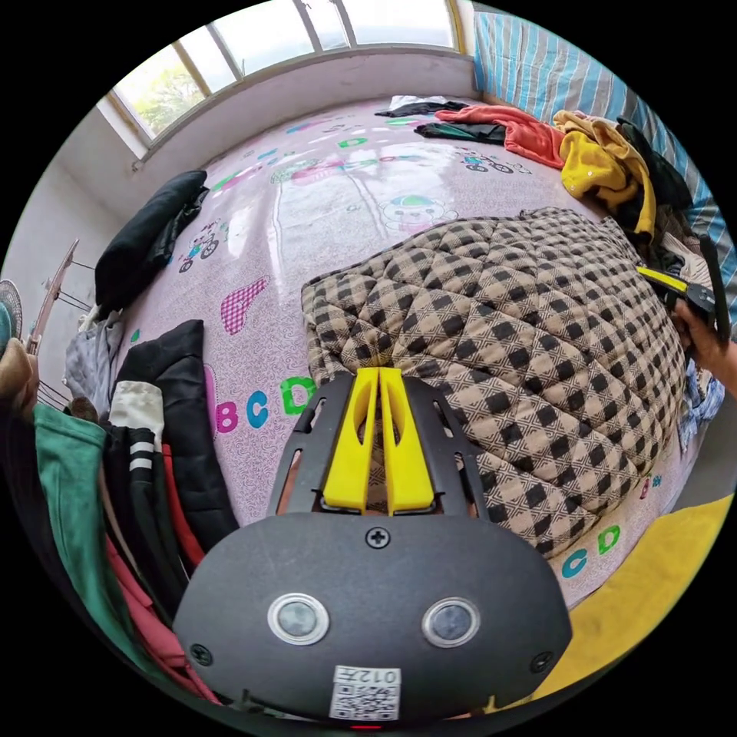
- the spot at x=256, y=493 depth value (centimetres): 18.0
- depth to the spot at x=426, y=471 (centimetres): 6.9
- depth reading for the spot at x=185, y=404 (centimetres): 19.1
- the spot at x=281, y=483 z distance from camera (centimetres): 6.5
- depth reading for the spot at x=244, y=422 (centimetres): 20.5
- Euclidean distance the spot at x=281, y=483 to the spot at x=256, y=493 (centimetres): 16.4
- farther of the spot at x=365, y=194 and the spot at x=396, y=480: spot at x=365, y=194
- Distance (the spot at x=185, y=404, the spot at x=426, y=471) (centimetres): 26.4
